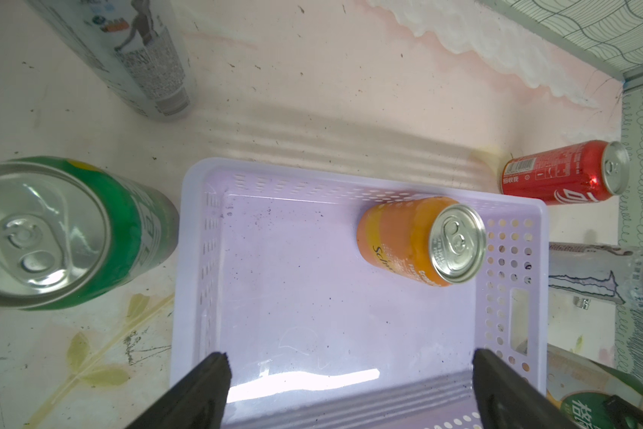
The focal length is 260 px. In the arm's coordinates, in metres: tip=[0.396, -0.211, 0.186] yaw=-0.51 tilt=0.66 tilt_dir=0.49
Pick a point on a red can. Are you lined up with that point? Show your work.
Red can: pixel (583, 172)
Where the gripper would land if it went straight down: (284, 288)
Error right in the image ≈ 0.296 m
Error up in the image ≈ 0.112 m
Image right, in the arm's axes = (cos(yaw), sin(yaw)) = (cos(-0.51), sin(-0.51)) = (0.873, -0.488)
Image up, in the arm's axes = (-sin(yaw), cos(yaw)) = (0.488, 0.873)
Move = error right × image right + error up × image up = 0.296 × (0.873, -0.488) + 0.112 × (0.488, 0.873) = (0.313, -0.047) m
Goal = tip + move = (0.396, -0.211) + (0.313, -0.047) = (0.709, -0.258) m
Distance to move = √(0.313² + (-0.047)²) = 0.317 m
Lined up (within 0.02 m)? 0.317 ≥ 0.02, so no
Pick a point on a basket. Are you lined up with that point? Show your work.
Basket: pixel (348, 344)
Where the gripper would land if it went straight down: (284, 288)
Error right in the image ≈ 0.069 m
Error up in the image ≈ -0.060 m
Image right, in the arm's axes = (cos(yaw), sin(yaw)) = (cos(-0.51), sin(-0.51)) = (0.873, -0.488)
Image up, in the arm's axes = (-sin(yaw), cos(yaw)) = (0.488, 0.873)
Move = error right × image right + error up × image up = 0.069 × (0.873, -0.488) + (-0.060) × (0.488, 0.873) = (0.031, -0.086) m
Goal = tip + move = (0.396, -0.211) + (0.031, -0.086) = (0.427, -0.297) m
Distance to move = √(0.031² + (-0.086)²) = 0.091 m
Lined up (within 0.02 m)? 0.091 ≥ 0.02, so no
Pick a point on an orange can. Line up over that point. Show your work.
Orange can: pixel (421, 239)
Where the gripper would land if it went straight down: (284, 288)
Error right in the image ≈ 0.076 m
Error up in the image ≈ 0.045 m
Image right, in the arm's axes = (cos(yaw), sin(yaw)) = (cos(-0.51), sin(-0.51)) = (0.873, -0.488)
Image up, in the arm's axes = (-sin(yaw), cos(yaw)) = (0.488, 0.873)
Move = error right × image right + error up × image up = 0.076 × (0.873, -0.488) + 0.045 × (0.488, 0.873) = (0.088, 0.002) m
Goal = tip + move = (0.396, -0.211) + (0.088, 0.002) = (0.484, -0.209) m
Distance to move = √(0.088² + 0.002²) = 0.088 m
Lined up before moving (within 0.02 m)? 0.088 ≥ 0.02, so no
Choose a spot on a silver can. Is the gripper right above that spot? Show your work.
Silver can: pixel (623, 275)
Where the gripper would land if it went straight down: (284, 288)
Error right in the image ≈ 0.295 m
Error up in the image ≈ 0.013 m
Image right, in the arm's axes = (cos(yaw), sin(yaw)) = (cos(-0.51), sin(-0.51)) = (0.873, -0.488)
Image up, in the arm's axes = (-sin(yaw), cos(yaw)) = (0.488, 0.873)
Move = error right × image right + error up × image up = 0.295 × (0.873, -0.488) + 0.013 × (0.488, 0.873) = (0.264, -0.133) m
Goal = tip + move = (0.396, -0.211) + (0.264, -0.133) = (0.660, -0.344) m
Distance to move = √(0.264² + (-0.133)²) = 0.296 m
Lined up (within 0.02 m)? 0.296 ≥ 0.02, so no
